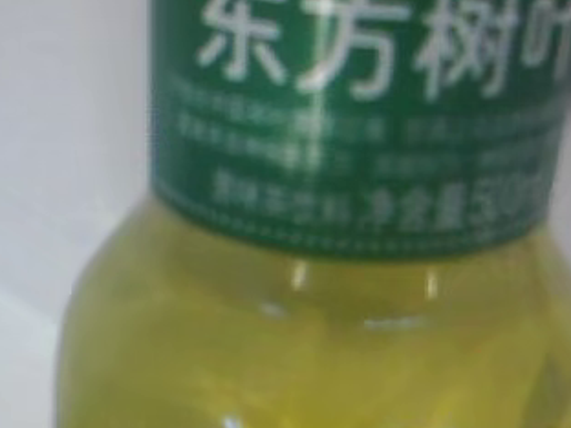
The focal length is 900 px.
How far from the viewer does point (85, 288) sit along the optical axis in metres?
0.140

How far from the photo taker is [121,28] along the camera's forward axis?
12.4 cm

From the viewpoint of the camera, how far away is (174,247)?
0.446 ft

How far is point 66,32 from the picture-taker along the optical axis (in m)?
0.124

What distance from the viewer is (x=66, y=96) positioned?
128 mm

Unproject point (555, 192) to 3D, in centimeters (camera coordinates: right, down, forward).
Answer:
(3.9, -0.3, 13.0)

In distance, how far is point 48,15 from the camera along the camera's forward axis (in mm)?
123

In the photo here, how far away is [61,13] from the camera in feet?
0.402

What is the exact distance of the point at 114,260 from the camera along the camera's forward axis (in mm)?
137

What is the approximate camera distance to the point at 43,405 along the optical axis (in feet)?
0.505
